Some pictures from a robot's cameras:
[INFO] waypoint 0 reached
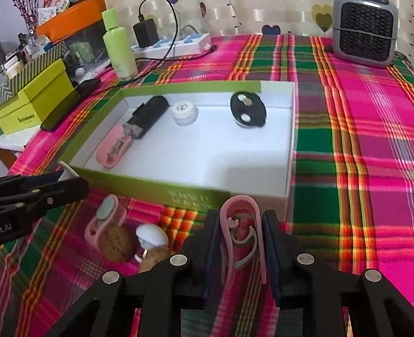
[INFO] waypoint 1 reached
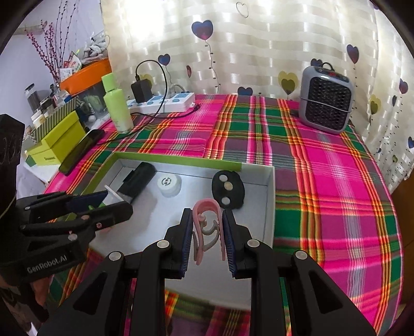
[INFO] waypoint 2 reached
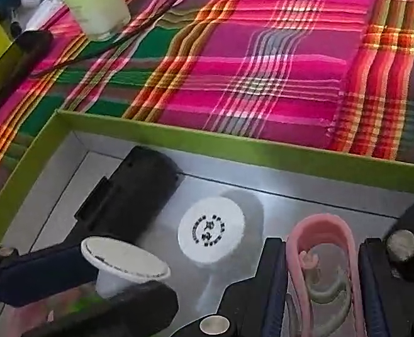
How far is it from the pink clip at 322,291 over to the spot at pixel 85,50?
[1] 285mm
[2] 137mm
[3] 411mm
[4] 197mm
[1]
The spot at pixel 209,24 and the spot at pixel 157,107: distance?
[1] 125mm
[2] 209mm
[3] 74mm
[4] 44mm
[3]
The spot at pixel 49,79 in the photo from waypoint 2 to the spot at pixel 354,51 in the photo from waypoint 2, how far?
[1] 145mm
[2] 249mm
[2]
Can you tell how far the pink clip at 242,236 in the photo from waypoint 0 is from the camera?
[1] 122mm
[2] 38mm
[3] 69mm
[1]
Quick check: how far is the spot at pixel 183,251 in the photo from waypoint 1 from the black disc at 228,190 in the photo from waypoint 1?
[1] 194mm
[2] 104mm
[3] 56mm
[2]
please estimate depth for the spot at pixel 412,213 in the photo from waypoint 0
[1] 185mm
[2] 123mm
[2]
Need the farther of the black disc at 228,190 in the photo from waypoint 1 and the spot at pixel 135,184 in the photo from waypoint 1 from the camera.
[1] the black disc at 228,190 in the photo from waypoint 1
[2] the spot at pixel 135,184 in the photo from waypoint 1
[2]
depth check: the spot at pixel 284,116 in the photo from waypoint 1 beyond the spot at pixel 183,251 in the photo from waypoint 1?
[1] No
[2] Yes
[2]
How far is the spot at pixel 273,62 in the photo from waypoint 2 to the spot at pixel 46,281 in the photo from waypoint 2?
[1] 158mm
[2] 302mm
[1]
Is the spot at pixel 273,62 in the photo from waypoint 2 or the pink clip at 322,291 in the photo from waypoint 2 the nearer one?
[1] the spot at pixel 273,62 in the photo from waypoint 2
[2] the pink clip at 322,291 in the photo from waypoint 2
[2]
